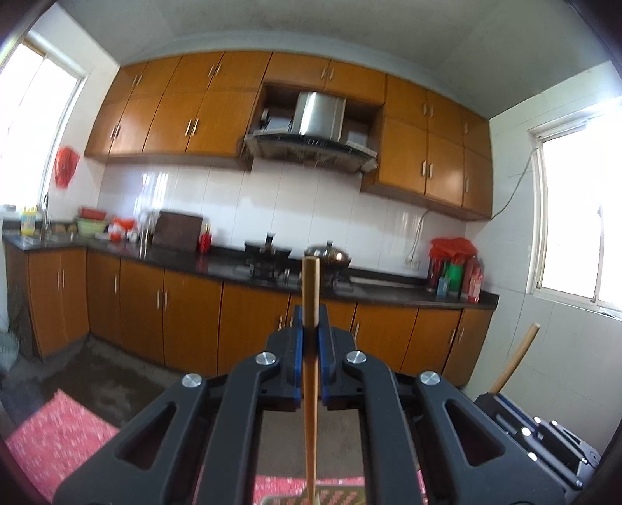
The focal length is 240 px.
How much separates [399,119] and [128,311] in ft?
7.38

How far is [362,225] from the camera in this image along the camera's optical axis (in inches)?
71.44

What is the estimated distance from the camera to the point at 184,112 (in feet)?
4.29

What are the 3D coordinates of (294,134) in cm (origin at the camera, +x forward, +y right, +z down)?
(129.2, -8.7, -70.6)

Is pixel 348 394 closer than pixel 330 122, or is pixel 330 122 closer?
pixel 348 394

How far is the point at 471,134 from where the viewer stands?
1.48 m

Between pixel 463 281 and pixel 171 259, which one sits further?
pixel 463 281

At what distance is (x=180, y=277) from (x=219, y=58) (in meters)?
1.65

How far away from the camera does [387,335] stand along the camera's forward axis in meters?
1.31

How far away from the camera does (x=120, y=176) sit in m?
1.65

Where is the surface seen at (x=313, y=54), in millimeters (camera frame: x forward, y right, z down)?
(1350, 30, -1520)

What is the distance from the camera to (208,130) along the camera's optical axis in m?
1.33

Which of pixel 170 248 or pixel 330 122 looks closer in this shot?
pixel 330 122

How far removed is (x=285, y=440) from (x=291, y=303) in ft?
2.47

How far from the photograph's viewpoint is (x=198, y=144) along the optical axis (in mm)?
1336

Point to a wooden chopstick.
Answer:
[310, 284]

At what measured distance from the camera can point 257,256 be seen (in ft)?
4.62

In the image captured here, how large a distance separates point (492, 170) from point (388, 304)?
1.51 metres
